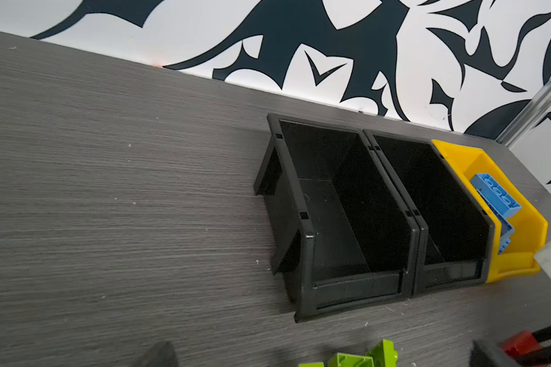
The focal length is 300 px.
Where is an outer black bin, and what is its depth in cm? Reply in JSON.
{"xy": [346, 230], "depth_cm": 35.6}
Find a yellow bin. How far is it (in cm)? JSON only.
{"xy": [469, 161], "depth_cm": 47.8}
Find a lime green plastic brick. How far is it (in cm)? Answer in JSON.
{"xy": [385, 356], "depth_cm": 23.7}
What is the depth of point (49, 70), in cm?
34.0
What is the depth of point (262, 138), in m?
0.417
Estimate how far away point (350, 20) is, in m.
0.521
